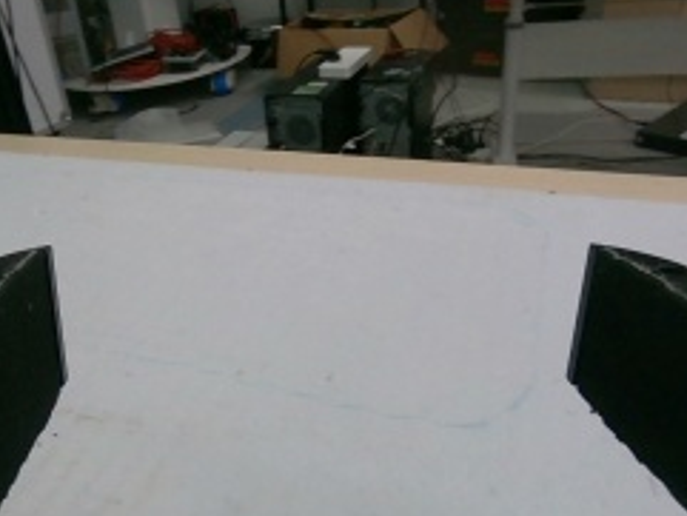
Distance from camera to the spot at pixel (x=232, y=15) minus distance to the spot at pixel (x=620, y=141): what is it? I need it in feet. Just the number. 3.4
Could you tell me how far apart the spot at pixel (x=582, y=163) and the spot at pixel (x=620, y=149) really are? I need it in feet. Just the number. 0.6
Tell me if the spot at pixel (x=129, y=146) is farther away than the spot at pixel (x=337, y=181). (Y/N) Y
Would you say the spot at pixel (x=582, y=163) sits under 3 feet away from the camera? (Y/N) N
